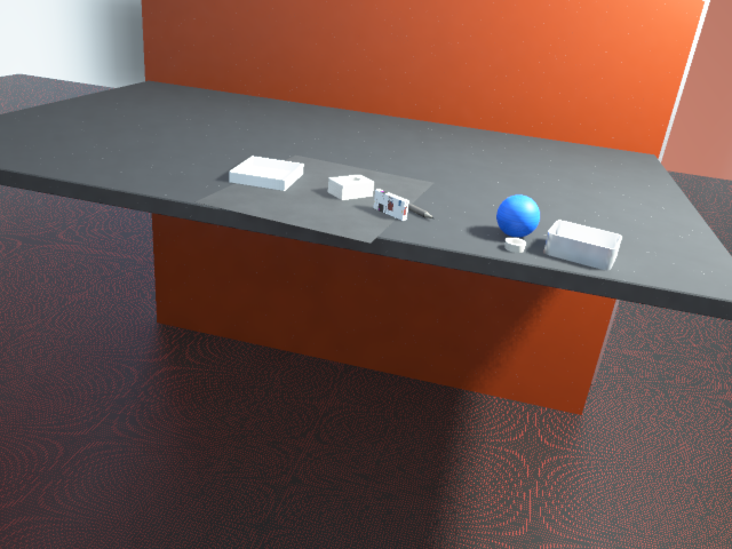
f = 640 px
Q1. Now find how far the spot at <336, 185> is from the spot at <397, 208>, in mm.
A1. 131 millimetres

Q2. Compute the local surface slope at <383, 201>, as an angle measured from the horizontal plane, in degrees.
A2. 90°

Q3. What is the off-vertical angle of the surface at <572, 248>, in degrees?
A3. 0°

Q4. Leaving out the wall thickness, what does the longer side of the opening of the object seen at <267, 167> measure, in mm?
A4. 110 millimetres

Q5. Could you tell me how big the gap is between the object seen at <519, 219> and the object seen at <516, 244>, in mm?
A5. 14 millimetres

